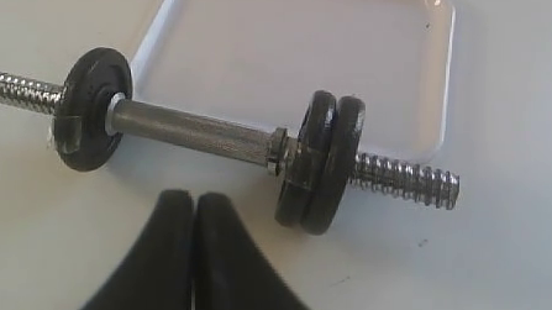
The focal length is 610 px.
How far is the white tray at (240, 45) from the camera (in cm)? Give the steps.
Real size ≈ 25.8 cm
Opposite edges: (153, 21), (447, 81)
Size in the image = √((447 - 153)² + (81 - 21)²) = 300 px
Distance = focal length · real size / size in the image = 610 · 25.8 / 300 = 52.5 cm
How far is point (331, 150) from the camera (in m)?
0.363
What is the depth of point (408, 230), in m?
0.409
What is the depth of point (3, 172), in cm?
48.4
